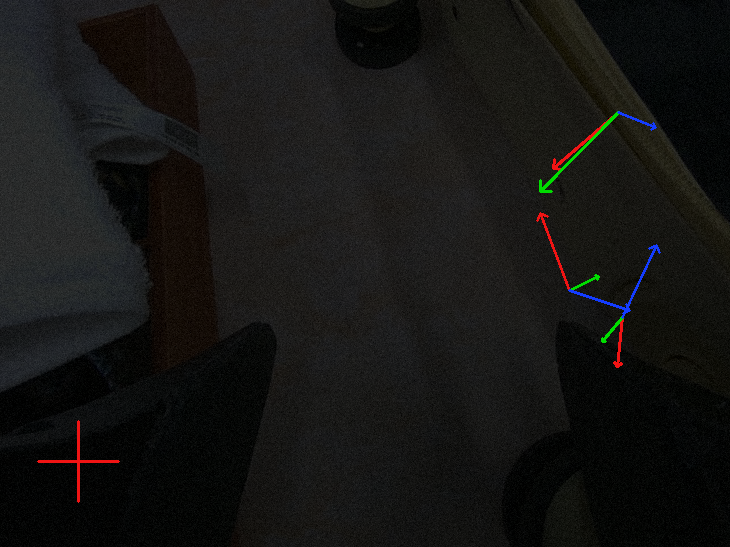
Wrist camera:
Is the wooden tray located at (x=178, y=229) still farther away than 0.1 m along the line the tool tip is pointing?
no
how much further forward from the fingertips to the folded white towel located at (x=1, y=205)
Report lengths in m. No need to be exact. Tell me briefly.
Still 0.02 m.
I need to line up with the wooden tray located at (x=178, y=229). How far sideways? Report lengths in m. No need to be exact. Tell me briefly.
Approximately 0.10 m left.
